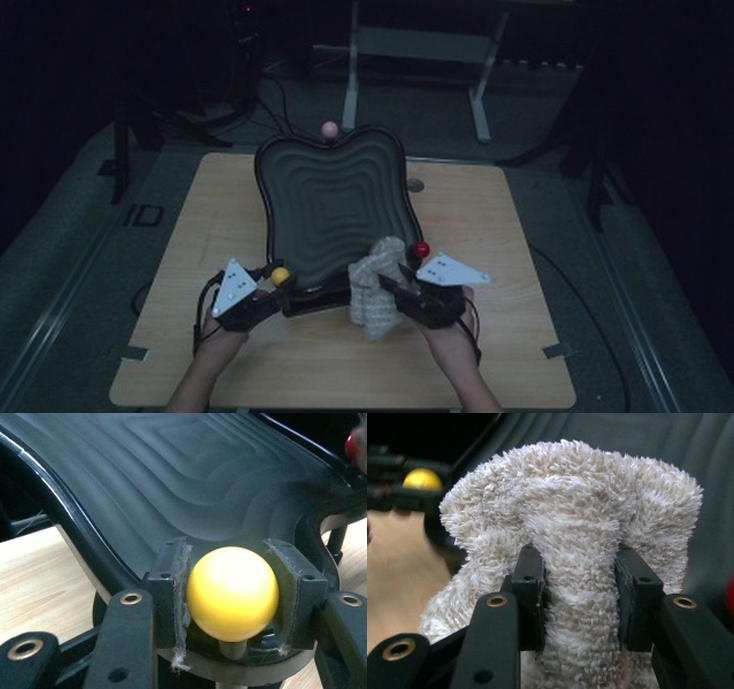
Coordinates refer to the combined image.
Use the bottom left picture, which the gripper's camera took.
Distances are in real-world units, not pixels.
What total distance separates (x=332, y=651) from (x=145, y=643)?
0.046m

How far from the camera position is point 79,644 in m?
0.066

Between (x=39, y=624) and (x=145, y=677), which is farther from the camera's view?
(x=39, y=624)

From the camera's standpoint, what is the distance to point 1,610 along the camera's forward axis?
0.288 m

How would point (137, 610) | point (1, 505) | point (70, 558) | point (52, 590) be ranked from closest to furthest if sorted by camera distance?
1. point (137, 610)
2. point (52, 590)
3. point (70, 558)
4. point (1, 505)

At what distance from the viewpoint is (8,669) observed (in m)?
0.053

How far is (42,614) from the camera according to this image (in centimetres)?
27.6

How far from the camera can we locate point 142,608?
0.069 meters

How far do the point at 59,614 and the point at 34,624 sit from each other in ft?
0.075

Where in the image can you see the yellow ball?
(233, 592)

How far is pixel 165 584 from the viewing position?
76mm

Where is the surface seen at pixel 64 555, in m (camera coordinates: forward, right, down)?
(0.371, -0.170, 0.006)

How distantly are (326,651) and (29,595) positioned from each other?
1.070ft

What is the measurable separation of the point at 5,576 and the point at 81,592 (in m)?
0.122

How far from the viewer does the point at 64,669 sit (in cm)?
6.2

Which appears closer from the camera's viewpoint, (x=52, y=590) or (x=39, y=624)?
(x=39, y=624)

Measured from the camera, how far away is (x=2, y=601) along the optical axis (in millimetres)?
299

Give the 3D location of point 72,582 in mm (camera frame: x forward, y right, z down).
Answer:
(317, -135, 39)
